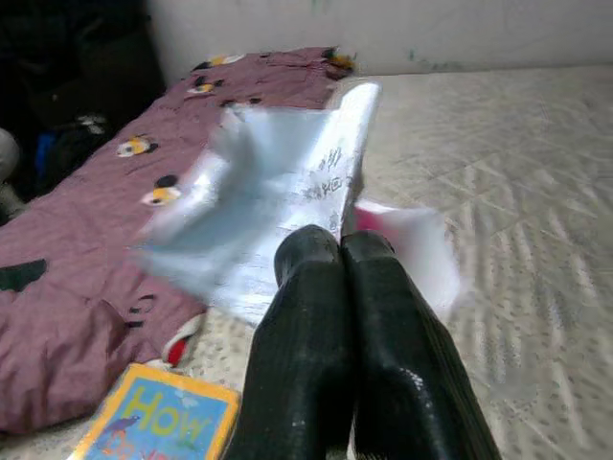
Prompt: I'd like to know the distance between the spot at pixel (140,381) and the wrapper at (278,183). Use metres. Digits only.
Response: 0.444

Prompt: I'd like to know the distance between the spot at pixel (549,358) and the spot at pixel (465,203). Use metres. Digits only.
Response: 0.318

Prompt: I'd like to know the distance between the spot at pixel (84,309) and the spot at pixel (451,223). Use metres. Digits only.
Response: 0.577

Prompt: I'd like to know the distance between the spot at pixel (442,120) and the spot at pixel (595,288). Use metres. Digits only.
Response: 0.575

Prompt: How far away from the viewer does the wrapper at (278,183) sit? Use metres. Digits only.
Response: 0.146

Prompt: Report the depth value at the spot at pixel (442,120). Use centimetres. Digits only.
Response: 97.7

